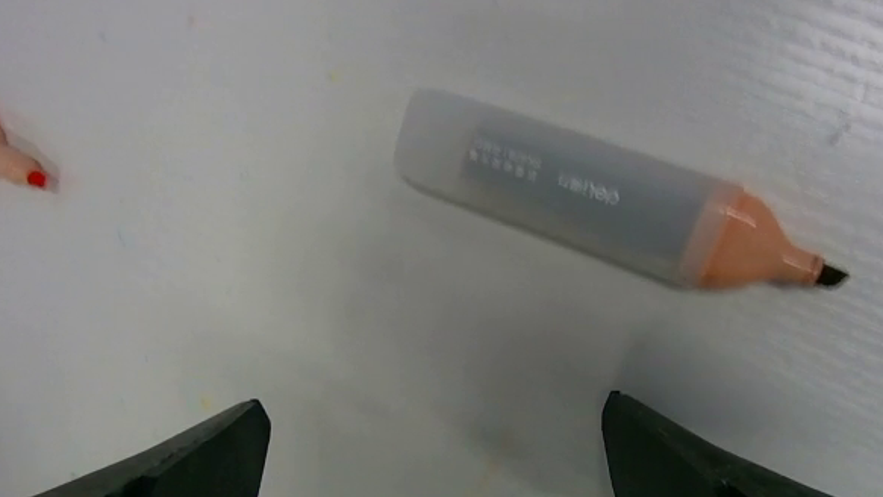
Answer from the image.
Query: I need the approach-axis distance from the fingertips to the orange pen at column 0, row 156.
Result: 0.103 metres from the fingertips.
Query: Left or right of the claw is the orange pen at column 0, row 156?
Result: For the orange pen at column 0, row 156, it's left.
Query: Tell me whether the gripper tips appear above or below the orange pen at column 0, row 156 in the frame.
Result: In the frame, the gripper tips are below the orange pen at column 0, row 156.
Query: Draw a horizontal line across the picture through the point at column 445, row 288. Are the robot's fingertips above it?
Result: No.
